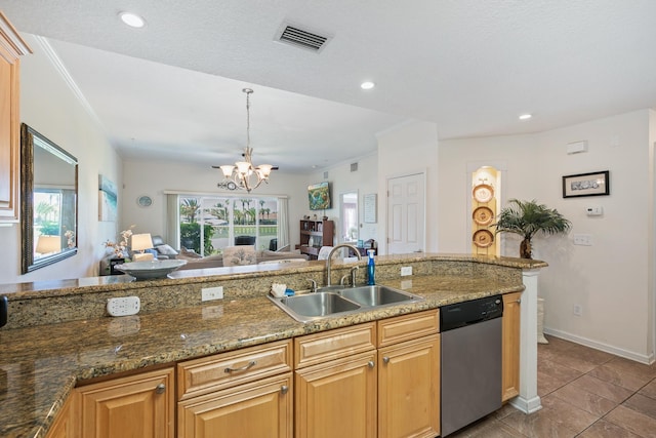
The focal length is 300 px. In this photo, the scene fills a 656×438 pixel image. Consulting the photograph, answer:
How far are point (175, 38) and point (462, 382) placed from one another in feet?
8.72

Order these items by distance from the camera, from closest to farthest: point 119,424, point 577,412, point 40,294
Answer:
point 119,424 < point 40,294 < point 577,412

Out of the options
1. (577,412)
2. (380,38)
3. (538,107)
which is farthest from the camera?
(538,107)

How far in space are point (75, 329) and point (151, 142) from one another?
4.76 metres

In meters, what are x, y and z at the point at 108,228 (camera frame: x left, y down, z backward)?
(3.67, 0.15, -4.94)

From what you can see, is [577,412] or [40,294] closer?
[40,294]

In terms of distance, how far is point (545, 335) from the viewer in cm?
354

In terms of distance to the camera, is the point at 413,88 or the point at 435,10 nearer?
the point at 435,10

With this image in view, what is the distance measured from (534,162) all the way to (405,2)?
313 centimetres

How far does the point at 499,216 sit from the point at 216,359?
11.6ft

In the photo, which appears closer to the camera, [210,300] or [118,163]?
[210,300]

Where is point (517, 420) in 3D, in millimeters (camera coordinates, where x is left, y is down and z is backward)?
(-1304, 1385, -2041)

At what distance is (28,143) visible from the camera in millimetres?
2035

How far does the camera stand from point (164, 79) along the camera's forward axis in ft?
9.39

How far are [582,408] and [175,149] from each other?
659 cm

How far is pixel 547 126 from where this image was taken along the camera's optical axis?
131 inches

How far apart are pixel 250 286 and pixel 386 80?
175cm

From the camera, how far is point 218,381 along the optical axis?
118cm

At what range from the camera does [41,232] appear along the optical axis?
2.26 meters

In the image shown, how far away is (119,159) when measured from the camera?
20.2 feet

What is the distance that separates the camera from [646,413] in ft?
6.91

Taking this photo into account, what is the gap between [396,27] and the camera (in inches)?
62.4

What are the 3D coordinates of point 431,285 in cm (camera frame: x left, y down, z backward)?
(-75, 49, -216)
